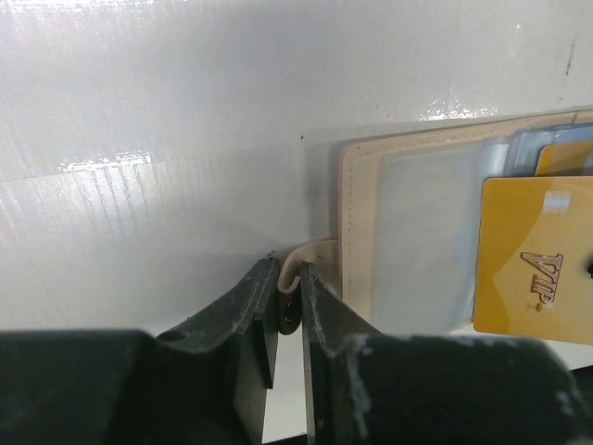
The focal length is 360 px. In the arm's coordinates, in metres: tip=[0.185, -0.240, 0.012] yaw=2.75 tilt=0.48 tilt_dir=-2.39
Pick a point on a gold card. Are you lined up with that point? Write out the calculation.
Gold card: pixel (534, 287)
Going straight down, the gripper lands at: (289, 265)
Gap right in the picture ≈ 0.106 m
Gap up in the picture ≈ -0.013 m
Picture right, in the arm's axes = (cos(yaw), sin(yaw)) = (cos(2.75), sin(2.75)) = (-0.924, 0.382)
Picture up, in the arm's axes = (-sin(yaw), cos(yaw)) = (-0.382, -0.924)
Move = gap right * picture right + gap up * picture up = 0.106 * (-0.924, 0.382) + (-0.013) * (-0.382, -0.924) = (-0.093, 0.053) m
New position = tip + move = (0.185, -0.240) + (-0.093, 0.053) = (0.092, -0.187) m
Length of the move = sqrt((-0.093)^2 + 0.053^2) = 0.107 m
Lined up (within 0.02 m)? 0.107 >= 0.02, so no
